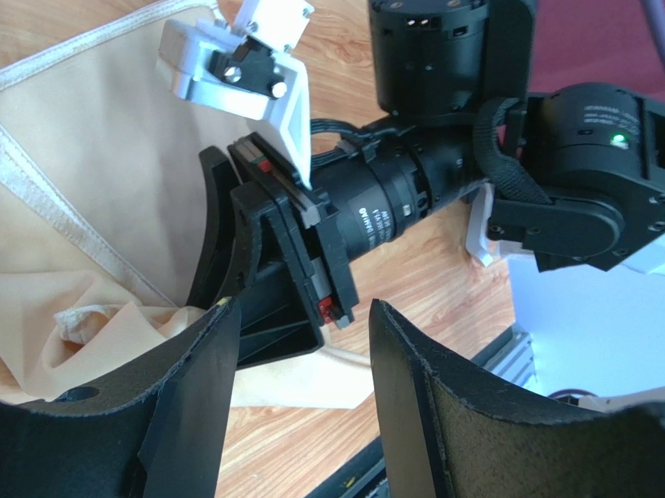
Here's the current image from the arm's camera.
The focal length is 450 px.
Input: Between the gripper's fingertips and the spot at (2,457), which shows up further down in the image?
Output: the spot at (2,457)
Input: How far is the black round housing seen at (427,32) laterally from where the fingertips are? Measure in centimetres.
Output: right 4.7 centimetres
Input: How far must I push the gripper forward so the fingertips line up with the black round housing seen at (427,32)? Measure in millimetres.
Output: around 95 millimetres
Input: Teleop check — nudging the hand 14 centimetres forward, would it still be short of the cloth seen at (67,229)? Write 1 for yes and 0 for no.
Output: 0
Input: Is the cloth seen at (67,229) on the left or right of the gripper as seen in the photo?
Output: left
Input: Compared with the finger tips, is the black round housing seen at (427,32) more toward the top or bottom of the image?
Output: top
